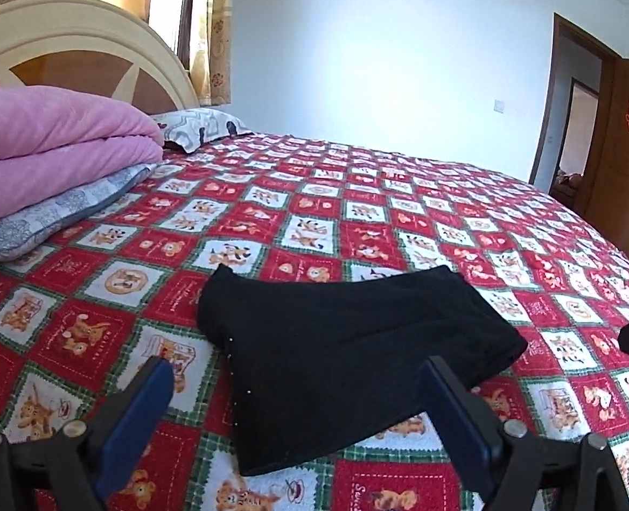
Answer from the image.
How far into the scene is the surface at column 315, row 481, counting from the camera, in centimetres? 18.6 cm
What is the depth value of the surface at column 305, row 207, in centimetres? 62.5 cm
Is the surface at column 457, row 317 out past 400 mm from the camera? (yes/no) no
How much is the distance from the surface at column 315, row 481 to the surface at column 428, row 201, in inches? 29.4 in
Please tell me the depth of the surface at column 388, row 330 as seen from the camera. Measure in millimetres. 278 mm
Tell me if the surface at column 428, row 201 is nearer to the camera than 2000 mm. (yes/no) yes
